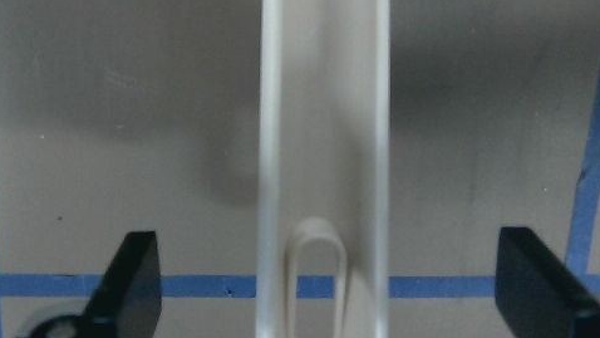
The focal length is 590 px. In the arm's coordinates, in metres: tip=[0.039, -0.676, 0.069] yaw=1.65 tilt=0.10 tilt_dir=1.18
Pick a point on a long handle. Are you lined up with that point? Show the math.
Long handle: pixel (323, 174)
Spot straight below the gripper: (313, 188)
Offset right in the image ≈ 0.003 m
Offset up in the image ≈ 0.005 m
Image right, in the arm's axes = (cos(yaw), sin(yaw)) = (cos(1.65), sin(1.65)) = (-0.079, 0.997)
Image up, in the arm's axes = (-sin(yaw), cos(yaw)) = (-0.997, -0.079)
Move = offset right * image right + offset up * image up = 0.003 * (-0.079, 0.997) + 0.005 * (-0.997, -0.079) = (-0.005, 0.003) m
Target = tip + move = (0.039, -0.676) + (-0.005, 0.003) = (0.034, -0.673) m
Length of the move = sqrt((-0.005)^2 + 0.003^2) = 0.006 m
Lined up (within 0.02 m)? 0.006 < 0.02, so yes
